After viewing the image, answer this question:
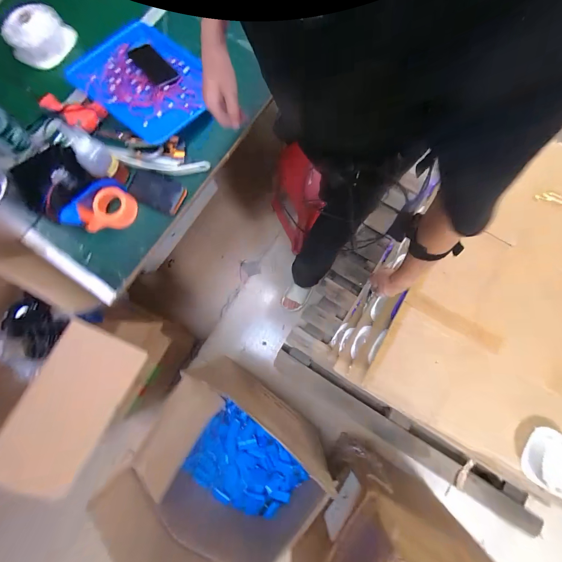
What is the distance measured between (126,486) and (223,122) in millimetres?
975

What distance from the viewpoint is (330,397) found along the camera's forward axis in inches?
48.18

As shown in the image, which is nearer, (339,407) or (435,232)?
(435,232)

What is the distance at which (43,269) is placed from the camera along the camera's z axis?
2.213 ft

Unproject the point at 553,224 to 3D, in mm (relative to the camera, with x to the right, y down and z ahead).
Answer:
(816, -171, 809)

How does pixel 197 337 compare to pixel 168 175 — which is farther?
pixel 197 337

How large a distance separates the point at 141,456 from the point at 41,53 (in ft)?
3.658

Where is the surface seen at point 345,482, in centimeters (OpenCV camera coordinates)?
(20.7, 64.3, 86.5)

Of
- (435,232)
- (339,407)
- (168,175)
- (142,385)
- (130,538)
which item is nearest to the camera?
(435,232)

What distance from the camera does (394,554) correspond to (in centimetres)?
55.5

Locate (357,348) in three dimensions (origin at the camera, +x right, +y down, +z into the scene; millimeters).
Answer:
(248, 218, 879)

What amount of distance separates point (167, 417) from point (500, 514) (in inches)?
49.76

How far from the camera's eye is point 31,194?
0.574 metres

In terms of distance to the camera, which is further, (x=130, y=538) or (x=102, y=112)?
(x=130, y=538)

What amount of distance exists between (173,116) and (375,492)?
1113 millimetres

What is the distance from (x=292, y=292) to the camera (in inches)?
50.35

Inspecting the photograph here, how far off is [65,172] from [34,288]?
282mm

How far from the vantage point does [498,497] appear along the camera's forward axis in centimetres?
103.4

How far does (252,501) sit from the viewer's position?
0.985 metres

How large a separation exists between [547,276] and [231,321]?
3.675ft

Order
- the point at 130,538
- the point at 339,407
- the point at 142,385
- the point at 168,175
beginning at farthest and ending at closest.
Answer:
the point at 339,407 > the point at 142,385 > the point at 130,538 > the point at 168,175

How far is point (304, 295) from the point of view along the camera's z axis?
50.54 inches

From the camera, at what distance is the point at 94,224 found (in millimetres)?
596
